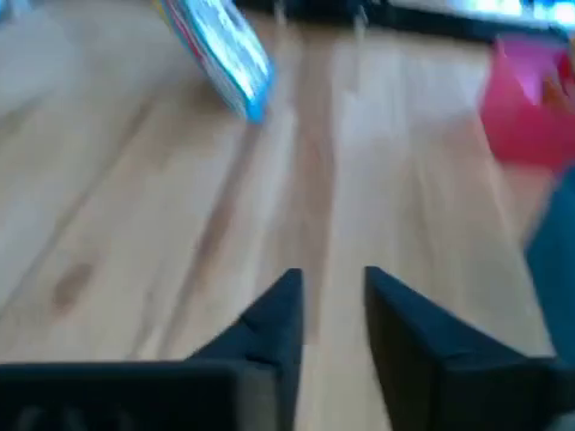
What distance separates pixel x=77, y=271 from the camera? [centimeters] Just the number.
Answer:
24.6
How far are the pink bin at pixel x=551, y=110 and the silvery-blue noodle packet at pixel x=218, y=52 from each other? [centimeters] Just the number.
Answer:
29.1
What's the length of the vector from pixel x=213, y=286 to pixel x=409, y=73? [centimeters] Just the number.
Answer:
34.7
What distance is the pink bin at pixel x=551, y=110 from the camera at? [centimeters] Just the number.
Answer:
32.0
Does the camera see the silvery-blue noodle packet at pixel x=218, y=52 from a shorter distance than pixel x=409, y=73?
Answer:
yes
I'd like the distance from the camera to pixel x=210, y=95. [centimeters] Just the number.
Answer:
38.5
Estimate, in the real 3D scene, the distance from pixel x=356, y=380 to pixel x=210, y=95. [centimeters] Just the number.
Answer:
29.5
